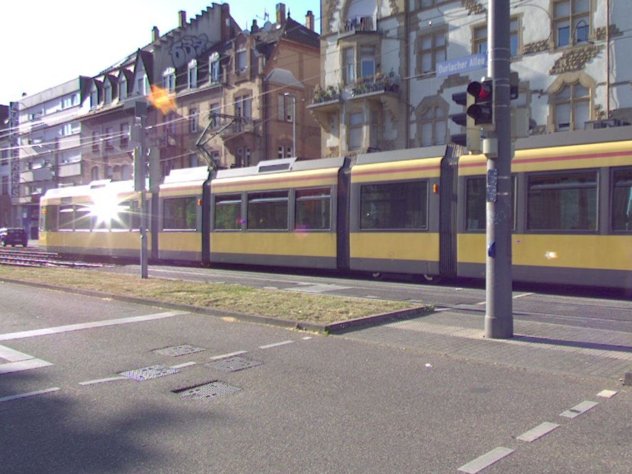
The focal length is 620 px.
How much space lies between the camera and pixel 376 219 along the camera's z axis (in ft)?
50.8

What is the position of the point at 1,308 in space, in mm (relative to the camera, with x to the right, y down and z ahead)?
(-5817, 1289, 12142)

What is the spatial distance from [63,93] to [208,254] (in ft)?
172

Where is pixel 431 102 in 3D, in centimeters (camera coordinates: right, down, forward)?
(610, -690, 3178)

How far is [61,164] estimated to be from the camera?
67.5 meters

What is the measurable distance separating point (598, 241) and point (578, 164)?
1.54m

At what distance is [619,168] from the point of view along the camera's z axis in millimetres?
11113

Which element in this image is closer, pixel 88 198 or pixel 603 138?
pixel 603 138

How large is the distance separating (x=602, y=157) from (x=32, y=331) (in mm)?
10172

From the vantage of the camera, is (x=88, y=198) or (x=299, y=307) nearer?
(x=299, y=307)

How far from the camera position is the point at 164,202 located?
23.3 metres

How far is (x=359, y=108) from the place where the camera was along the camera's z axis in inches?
1332

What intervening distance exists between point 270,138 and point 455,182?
97.0ft

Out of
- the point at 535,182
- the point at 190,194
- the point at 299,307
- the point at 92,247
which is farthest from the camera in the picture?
the point at 92,247

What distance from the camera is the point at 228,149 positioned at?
146 feet

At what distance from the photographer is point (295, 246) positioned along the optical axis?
58.7 feet

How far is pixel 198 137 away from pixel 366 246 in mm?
34805

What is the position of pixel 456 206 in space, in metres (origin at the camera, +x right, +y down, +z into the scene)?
(3.21, -0.67, 13.79)

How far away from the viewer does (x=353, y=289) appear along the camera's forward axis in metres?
14.2

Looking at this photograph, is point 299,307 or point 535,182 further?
point 535,182

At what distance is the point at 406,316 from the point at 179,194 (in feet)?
48.3

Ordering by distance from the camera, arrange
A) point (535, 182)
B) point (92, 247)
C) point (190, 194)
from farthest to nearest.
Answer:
1. point (92, 247)
2. point (190, 194)
3. point (535, 182)

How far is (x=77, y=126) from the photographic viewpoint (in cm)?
6435
